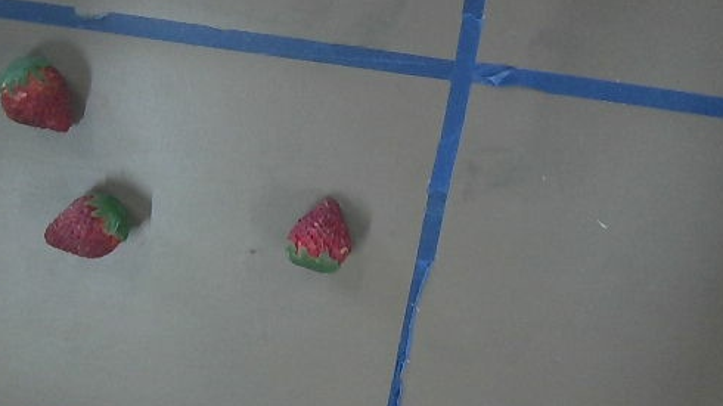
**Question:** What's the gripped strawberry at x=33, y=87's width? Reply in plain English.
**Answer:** The gripped strawberry at x=33, y=87 has a width of 3.0 cm.

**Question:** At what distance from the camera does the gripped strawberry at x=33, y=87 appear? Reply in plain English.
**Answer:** In camera coordinates, the gripped strawberry at x=33, y=87 has a depth of 31.0 cm.

